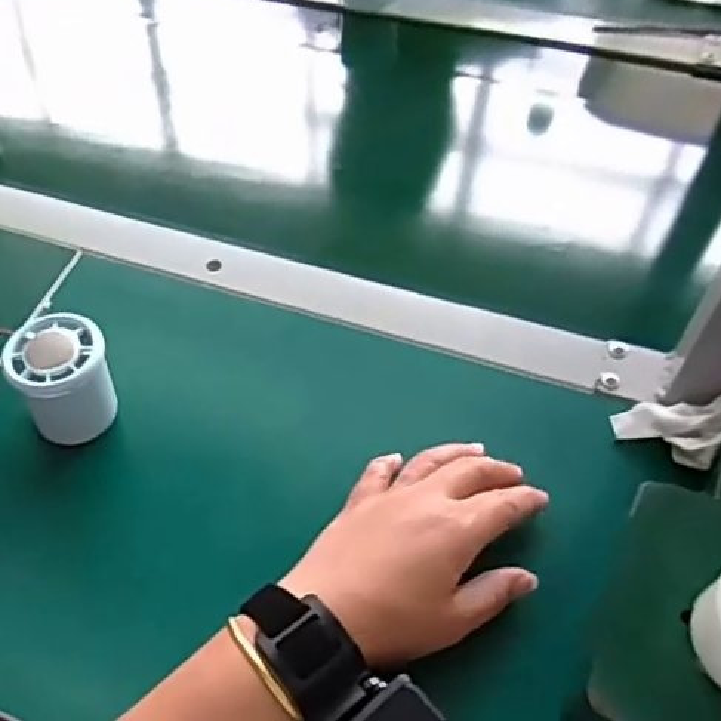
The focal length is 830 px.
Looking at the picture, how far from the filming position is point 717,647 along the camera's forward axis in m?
0.35

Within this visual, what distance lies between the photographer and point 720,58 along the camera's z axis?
739mm

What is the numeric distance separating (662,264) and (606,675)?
594 mm

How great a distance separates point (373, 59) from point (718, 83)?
298 millimetres

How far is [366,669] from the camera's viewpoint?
353 mm

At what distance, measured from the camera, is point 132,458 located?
487mm

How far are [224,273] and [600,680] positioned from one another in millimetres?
345

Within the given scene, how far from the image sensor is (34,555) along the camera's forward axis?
44.5cm

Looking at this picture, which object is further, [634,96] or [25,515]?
[634,96]

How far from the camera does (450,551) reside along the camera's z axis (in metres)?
0.38

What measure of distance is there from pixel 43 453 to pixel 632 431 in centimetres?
34.1

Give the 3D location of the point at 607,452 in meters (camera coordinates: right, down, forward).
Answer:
(0.137, 0.056, 0.495)

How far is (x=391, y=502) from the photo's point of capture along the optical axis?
15.88 inches

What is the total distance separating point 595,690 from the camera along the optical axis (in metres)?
0.35

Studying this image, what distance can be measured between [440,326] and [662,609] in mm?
235

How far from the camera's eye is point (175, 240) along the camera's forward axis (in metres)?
0.59

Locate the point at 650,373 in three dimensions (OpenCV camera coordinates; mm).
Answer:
(167, 12, 525)

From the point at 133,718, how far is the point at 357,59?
0.69m

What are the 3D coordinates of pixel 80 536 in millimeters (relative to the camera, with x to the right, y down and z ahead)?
(-164, 103, 458)
